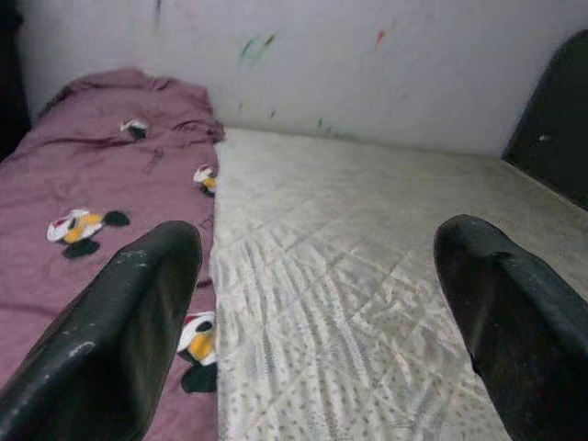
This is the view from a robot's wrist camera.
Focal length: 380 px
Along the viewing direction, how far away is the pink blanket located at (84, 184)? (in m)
0.74 m, roughly.
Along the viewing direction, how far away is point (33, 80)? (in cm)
I'd say 106 cm.
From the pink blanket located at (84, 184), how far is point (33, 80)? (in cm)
Roughly 57 cm in a straight line.
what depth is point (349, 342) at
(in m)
I'd estimate 0.57 m.
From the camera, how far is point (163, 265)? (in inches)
Roughly 3 in.
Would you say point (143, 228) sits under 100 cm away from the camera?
Yep.
